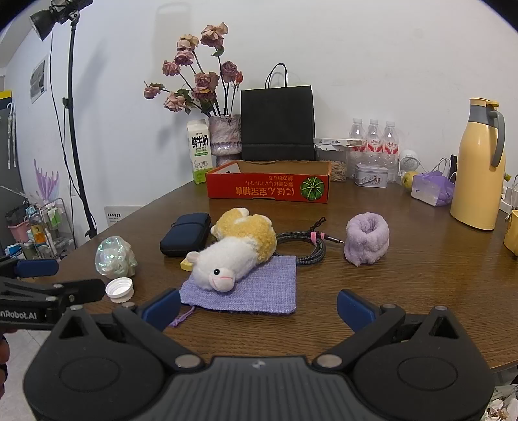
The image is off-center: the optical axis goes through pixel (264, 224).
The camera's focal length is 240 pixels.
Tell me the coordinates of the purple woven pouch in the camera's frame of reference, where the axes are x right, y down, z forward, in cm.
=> 0.8, 6.5, 27.0
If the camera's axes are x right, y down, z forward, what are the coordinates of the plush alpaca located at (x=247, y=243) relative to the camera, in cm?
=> -1.5, 1.1, 28.4
